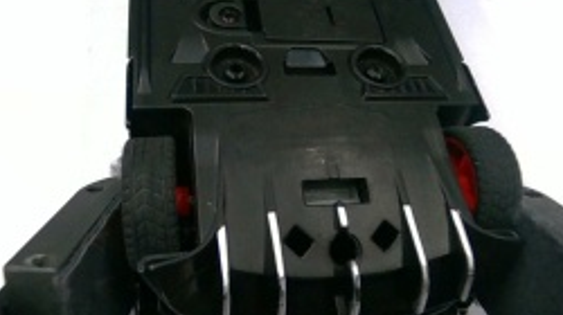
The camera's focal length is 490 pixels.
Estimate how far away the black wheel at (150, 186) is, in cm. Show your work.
True span ≈ 1.9 cm
Edges: (150, 138), (150, 253)
Apparent span = 253 - 138 = 115 px
Depth = focal length · true span / apparent span = 490 · 1.9 / 115 = 8.1 cm
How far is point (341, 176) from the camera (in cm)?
7.4
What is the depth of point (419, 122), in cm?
8.1
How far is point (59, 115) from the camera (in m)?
0.130
